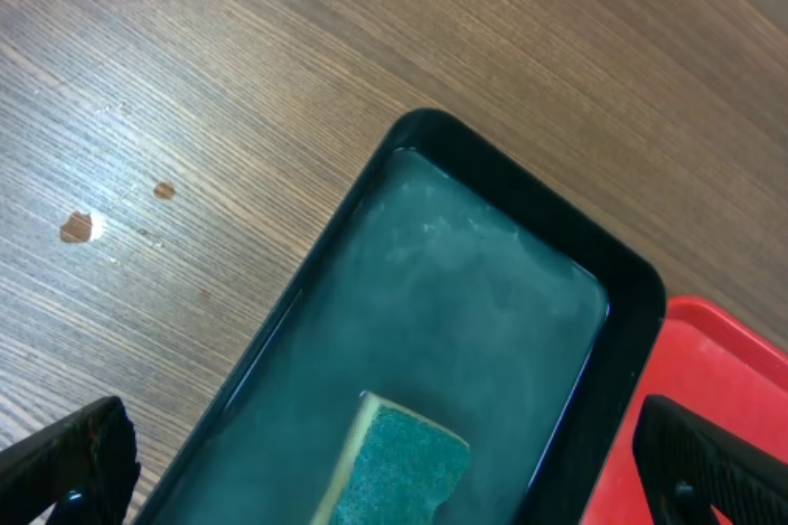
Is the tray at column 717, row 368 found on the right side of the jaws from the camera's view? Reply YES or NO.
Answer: YES
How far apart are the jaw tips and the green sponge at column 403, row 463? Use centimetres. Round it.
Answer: Something like 16cm.
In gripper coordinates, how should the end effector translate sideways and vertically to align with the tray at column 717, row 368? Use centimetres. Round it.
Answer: Move the gripper 22cm to the right and 15cm down.
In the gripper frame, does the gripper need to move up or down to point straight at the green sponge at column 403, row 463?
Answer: You'd move down.
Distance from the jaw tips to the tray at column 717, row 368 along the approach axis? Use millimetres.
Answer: Roughly 192mm.
